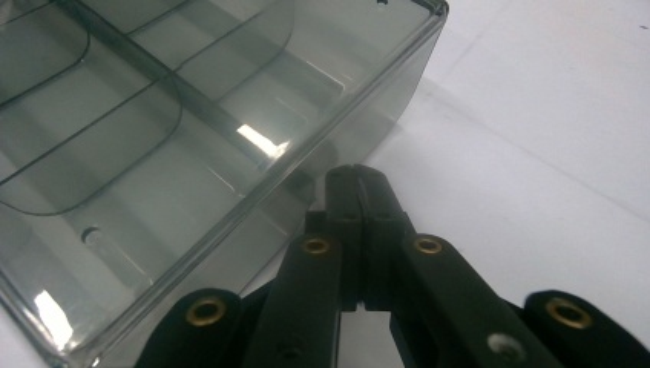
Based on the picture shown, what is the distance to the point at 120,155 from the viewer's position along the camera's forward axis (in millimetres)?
122

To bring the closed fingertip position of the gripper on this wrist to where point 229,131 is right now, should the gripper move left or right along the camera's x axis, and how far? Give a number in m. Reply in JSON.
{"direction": "left", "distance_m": 0.045}

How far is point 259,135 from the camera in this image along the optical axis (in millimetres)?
123

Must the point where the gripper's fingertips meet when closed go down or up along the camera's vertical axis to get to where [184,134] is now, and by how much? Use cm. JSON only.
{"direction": "up", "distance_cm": 2.8}

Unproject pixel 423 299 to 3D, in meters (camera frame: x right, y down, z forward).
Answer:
(0.018, 0.021, 0.061)

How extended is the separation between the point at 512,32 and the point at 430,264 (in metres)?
0.16

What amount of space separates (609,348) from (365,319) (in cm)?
5.6

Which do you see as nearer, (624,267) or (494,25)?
(624,267)

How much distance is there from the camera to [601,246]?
11.8 centimetres

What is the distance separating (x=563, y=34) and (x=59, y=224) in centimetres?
23.5

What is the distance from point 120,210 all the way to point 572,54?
0.691 feet

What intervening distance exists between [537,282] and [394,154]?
66mm

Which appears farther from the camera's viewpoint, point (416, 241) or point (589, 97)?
point (589, 97)

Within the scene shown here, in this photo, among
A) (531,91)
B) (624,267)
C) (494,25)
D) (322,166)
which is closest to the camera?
(322,166)

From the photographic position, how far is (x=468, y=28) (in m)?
0.17

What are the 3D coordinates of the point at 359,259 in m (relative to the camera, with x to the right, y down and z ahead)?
(0.008, 0.018, 0.079)

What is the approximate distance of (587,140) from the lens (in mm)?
140

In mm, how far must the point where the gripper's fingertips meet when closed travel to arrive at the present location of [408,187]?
26

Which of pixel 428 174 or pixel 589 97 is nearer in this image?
pixel 428 174

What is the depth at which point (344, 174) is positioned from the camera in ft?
0.32

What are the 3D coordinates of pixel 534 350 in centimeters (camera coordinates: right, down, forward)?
(3.0, 2.4, 4.7)

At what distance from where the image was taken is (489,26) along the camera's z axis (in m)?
0.17

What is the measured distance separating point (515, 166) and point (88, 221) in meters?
0.15

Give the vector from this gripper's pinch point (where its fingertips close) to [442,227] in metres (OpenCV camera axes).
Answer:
(0.033, 0.007, 0.005)

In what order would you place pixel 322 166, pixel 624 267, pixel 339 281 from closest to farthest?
pixel 339 281, pixel 322 166, pixel 624 267

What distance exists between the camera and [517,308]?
0.06m

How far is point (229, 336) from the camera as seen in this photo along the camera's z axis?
0.05 meters
